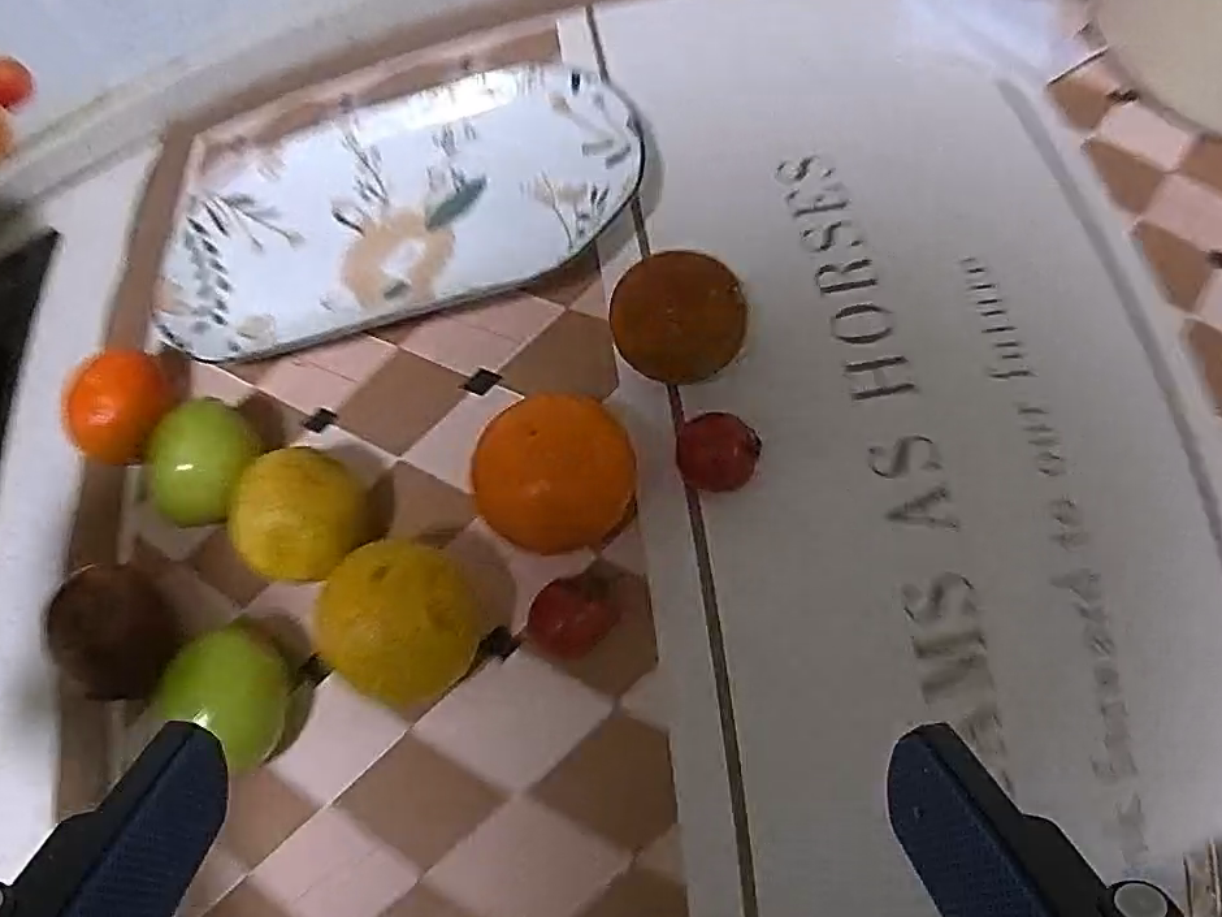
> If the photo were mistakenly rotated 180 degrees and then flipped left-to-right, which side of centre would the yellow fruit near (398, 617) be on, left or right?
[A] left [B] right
A
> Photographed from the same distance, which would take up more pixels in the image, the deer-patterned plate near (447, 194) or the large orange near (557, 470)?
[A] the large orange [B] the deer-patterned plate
B
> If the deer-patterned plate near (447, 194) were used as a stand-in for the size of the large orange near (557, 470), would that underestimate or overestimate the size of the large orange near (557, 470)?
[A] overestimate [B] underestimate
A
